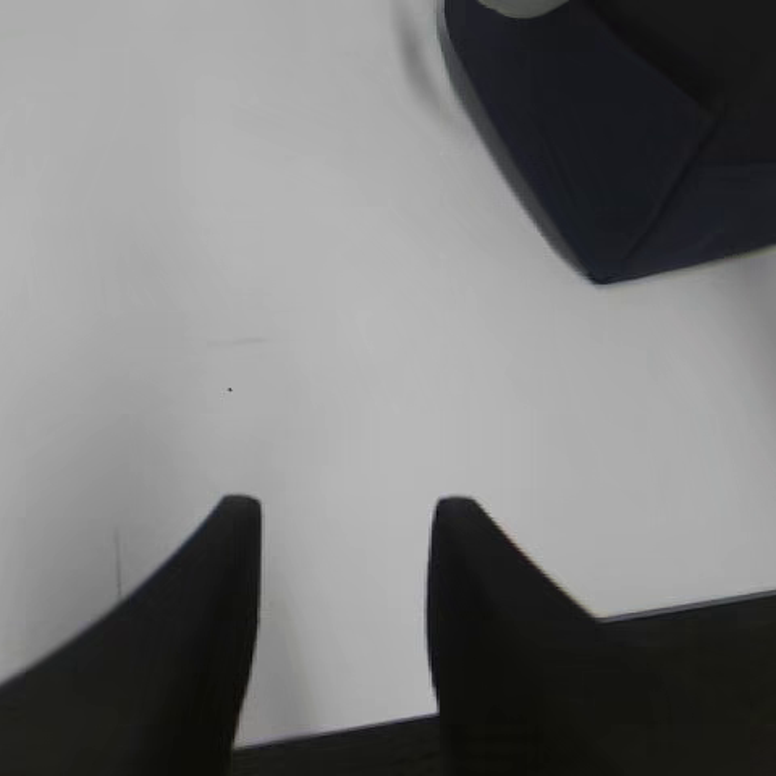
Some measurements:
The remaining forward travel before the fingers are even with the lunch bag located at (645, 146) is 268 millimeters.
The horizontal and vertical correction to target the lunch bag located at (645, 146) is 134 millimeters to the right and 34 millimeters up.
